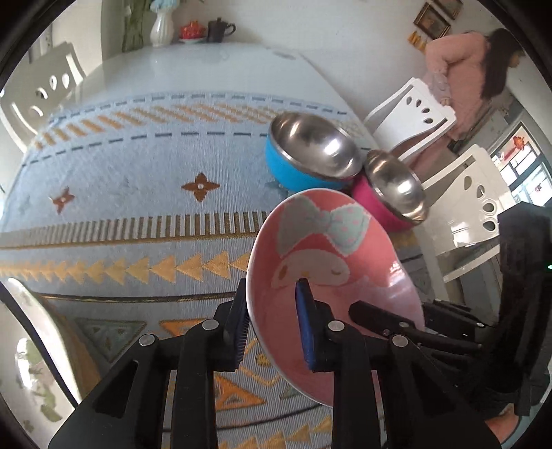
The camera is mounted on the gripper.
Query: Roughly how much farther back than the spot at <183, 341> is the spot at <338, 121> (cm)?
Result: 33.4cm.
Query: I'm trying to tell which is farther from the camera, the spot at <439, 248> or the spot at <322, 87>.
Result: The spot at <439, 248>.
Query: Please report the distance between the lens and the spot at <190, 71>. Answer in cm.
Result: 38.4cm.
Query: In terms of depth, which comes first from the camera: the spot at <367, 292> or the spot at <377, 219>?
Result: The spot at <367, 292>.
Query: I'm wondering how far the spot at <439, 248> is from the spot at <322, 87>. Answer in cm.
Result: 68.0cm.
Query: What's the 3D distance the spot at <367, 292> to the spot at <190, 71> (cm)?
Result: 57.3cm.
